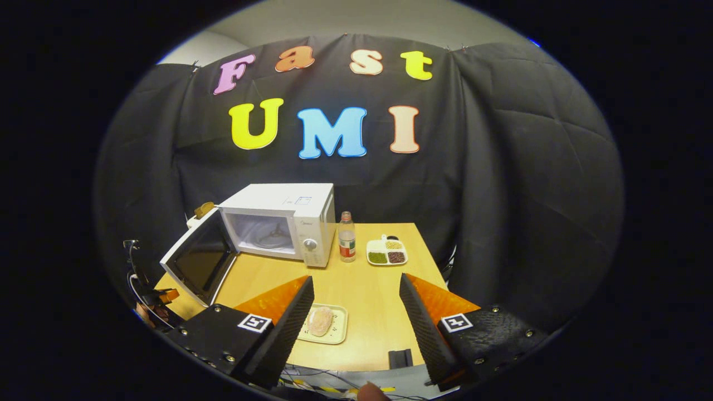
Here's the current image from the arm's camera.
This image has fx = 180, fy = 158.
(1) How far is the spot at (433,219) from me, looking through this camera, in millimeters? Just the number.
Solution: 923
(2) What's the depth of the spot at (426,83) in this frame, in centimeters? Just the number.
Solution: 66.8
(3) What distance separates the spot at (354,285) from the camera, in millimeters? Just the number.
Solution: 516
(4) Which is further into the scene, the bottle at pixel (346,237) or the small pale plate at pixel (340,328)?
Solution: bottle
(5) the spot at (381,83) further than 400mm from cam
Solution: yep
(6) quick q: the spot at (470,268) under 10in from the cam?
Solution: nope
